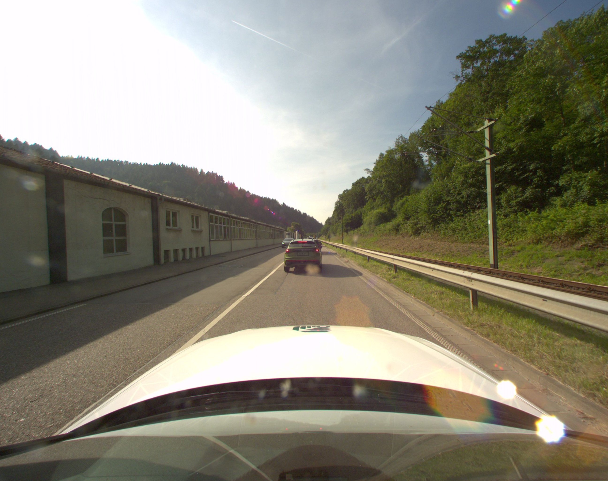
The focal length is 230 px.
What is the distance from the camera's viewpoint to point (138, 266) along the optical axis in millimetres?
12045

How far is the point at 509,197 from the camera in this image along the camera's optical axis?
20.2m

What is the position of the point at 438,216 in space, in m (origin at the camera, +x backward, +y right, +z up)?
(-26.57, 15.19, 2.64)

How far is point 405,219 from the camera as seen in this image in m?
38.2

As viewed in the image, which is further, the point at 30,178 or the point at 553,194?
the point at 553,194

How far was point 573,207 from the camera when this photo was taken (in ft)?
52.2

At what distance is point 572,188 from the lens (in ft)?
53.9

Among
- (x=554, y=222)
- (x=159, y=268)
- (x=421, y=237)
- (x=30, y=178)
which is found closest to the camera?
(x=30, y=178)

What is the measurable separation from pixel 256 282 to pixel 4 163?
831cm

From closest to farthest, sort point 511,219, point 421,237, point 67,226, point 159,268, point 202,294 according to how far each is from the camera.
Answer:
point 202,294 → point 67,226 → point 159,268 → point 511,219 → point 421,237

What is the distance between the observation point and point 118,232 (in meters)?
11.0

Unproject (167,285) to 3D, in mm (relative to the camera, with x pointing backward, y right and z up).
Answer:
(-7448, -4620, -1510)

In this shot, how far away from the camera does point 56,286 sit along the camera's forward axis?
288 inches

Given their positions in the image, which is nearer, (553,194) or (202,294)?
(202,294)

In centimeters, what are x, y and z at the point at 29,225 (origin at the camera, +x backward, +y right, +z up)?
(-740, -907, 44)

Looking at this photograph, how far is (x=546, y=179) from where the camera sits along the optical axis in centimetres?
2084

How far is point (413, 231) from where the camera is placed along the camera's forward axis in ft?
106

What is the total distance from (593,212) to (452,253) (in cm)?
805

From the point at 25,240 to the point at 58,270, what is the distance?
4.31 feet

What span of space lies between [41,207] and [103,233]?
8.44ft

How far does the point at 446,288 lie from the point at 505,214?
66.7 feet

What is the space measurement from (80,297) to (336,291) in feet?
21.8

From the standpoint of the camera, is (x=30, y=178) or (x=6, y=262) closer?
(x=6, y=262)
